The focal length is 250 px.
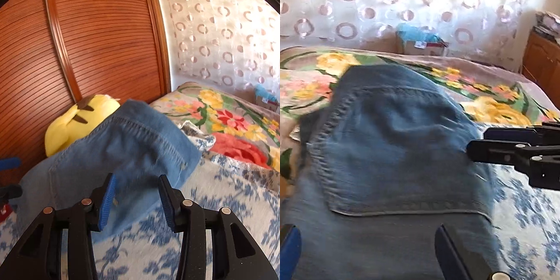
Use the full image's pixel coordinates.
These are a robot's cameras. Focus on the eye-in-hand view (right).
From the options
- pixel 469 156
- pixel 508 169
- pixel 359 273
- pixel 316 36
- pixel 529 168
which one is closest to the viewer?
pixel 359 273

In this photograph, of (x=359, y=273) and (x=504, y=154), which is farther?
(x=504, y=154)

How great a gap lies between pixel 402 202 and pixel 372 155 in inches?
2.06

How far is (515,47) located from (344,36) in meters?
1.464

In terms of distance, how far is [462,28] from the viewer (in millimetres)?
1904

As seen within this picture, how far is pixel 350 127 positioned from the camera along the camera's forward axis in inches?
8.78

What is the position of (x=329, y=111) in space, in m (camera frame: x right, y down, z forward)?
(-0.087, -0.029, 0.234)

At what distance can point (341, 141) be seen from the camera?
210mm

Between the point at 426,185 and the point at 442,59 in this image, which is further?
the point at 442,59

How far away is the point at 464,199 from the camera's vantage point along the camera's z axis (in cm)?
17.5

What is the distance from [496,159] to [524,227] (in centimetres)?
9.9

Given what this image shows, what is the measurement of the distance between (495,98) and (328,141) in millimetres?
1049

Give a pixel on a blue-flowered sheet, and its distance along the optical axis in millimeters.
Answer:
[548,252], 218 millimeters

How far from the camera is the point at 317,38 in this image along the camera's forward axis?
1733 millimetres

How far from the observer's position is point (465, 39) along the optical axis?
76.99 inches

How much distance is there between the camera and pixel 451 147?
0.220 meters

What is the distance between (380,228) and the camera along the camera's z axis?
0.491 feet

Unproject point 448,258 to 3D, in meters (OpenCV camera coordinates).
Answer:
(0.013, 0.047, 0.094)
